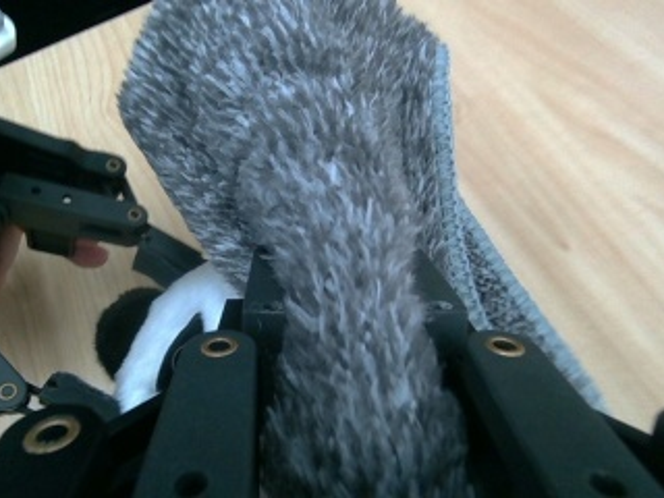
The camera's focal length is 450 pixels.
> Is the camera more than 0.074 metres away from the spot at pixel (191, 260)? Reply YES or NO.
YES
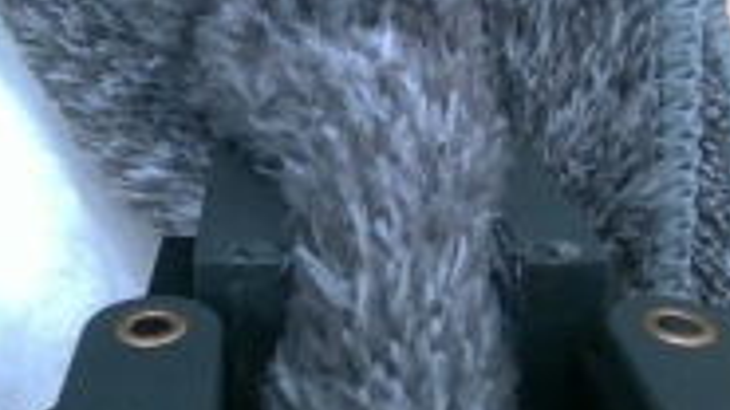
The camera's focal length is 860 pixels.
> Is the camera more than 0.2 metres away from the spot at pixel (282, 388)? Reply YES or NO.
NO
